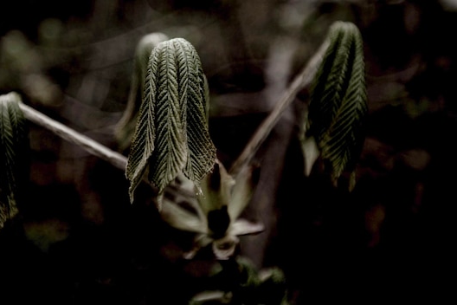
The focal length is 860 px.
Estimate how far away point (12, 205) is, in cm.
39.1
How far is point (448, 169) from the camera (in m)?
0.540
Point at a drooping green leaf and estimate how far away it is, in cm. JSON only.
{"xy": [338, 100], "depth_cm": 38.5}
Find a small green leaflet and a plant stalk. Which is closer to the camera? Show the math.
Small green leaflet: pixel (172, 120), depth ≈ 33.9 cm
Plant stalk: pixel (278, 109), depth ≈ 41.6 cm
Comparison: 33.9 < 41.6
Closer: small green leaflet
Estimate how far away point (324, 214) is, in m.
0.541
